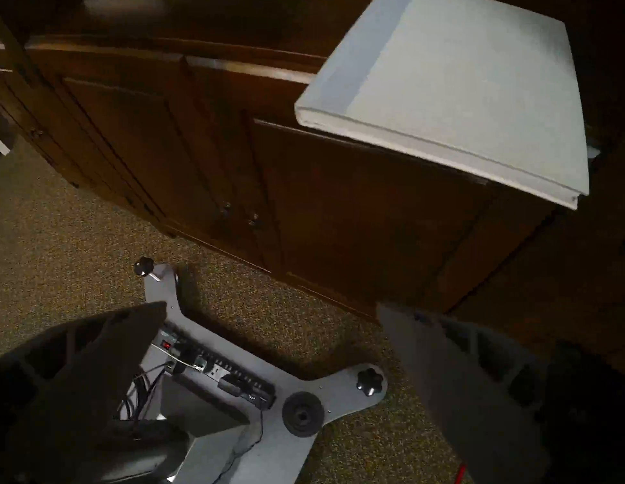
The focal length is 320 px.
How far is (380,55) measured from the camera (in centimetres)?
23.8

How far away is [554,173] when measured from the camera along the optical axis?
179 millimetres

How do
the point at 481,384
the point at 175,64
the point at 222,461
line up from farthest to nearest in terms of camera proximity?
the point at 222,461
the point at 175,64
the point at 481,384

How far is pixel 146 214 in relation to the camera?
96.8cm

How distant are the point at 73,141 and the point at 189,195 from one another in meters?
0.392

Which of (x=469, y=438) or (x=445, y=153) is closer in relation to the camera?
(x=469, y=438)

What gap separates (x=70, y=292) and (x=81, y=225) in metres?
0.298

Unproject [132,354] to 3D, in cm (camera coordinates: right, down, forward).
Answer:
(-5.1, 3.3, 8.2)

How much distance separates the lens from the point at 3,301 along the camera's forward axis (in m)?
0.984

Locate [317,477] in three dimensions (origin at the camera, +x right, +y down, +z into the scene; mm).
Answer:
(24, 589, 743)

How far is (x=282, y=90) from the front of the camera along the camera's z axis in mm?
303

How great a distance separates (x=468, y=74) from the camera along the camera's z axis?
0.222 m

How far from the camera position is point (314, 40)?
29.1 centimetres

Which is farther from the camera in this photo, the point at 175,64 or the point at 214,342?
the point at 214,342

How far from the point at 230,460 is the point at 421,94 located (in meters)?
0.793

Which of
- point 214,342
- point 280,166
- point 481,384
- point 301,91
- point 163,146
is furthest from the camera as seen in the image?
point 214,342

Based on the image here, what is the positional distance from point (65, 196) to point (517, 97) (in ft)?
5.266

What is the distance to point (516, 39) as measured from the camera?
0.804ft

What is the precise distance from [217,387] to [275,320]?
0.853 feet

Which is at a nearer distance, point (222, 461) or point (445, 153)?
point (445, 153)

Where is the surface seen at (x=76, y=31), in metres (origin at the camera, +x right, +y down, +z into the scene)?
(-0.352, -0.319, 0.369)

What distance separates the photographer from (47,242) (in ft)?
3.633

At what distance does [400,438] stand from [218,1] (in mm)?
981
